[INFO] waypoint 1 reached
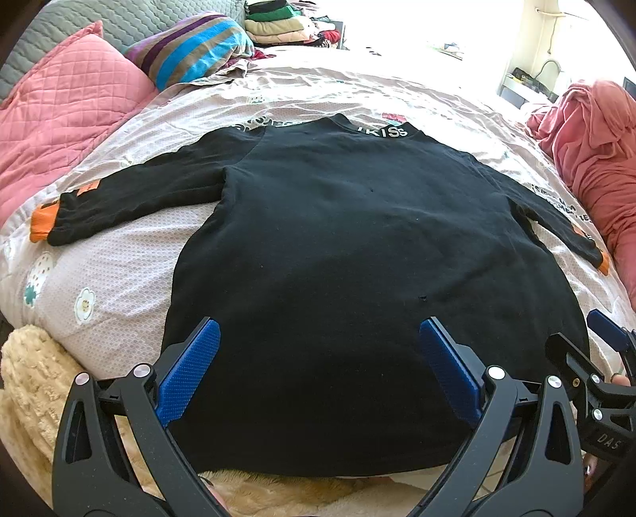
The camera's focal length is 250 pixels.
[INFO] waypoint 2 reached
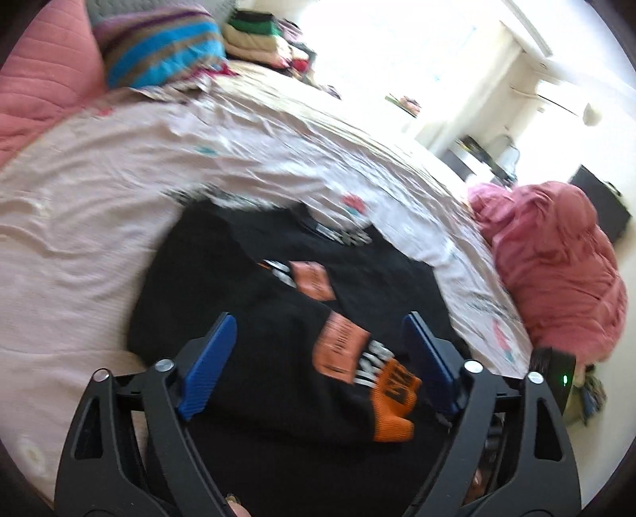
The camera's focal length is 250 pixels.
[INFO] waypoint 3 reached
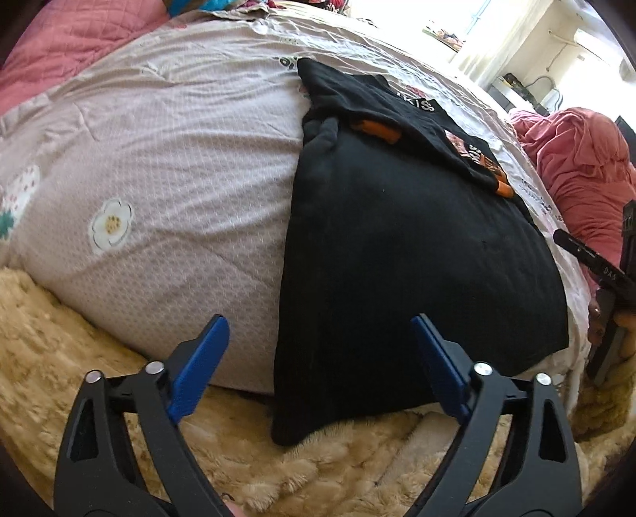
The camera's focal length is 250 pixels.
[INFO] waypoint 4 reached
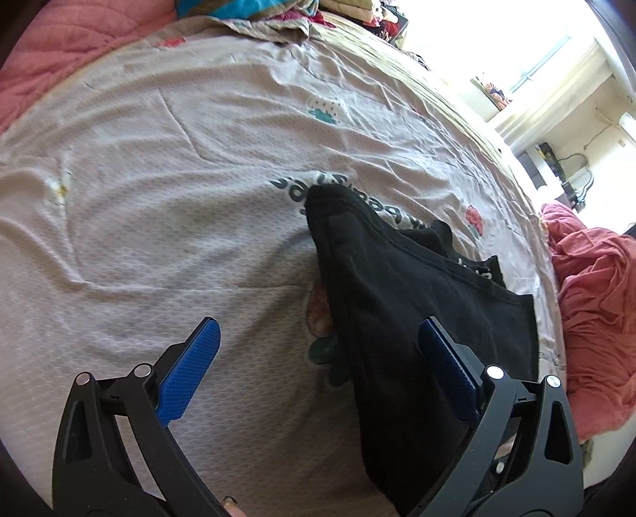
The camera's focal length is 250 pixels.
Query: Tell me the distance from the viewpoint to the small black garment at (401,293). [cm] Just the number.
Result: 16.4
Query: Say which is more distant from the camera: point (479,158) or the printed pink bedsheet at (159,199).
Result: point (479,158)
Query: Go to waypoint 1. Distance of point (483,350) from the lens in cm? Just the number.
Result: 14.9
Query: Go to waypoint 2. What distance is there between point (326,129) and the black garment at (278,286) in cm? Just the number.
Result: 60.6
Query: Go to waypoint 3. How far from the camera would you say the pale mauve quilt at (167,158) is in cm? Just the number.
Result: 13.7
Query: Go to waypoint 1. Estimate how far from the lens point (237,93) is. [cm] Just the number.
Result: 47.1
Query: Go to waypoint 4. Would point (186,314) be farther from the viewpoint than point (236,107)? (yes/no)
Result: No.
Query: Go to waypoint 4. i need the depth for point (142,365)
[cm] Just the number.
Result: 6.4
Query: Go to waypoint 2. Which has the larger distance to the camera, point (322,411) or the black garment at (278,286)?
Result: black garment at (278,286)
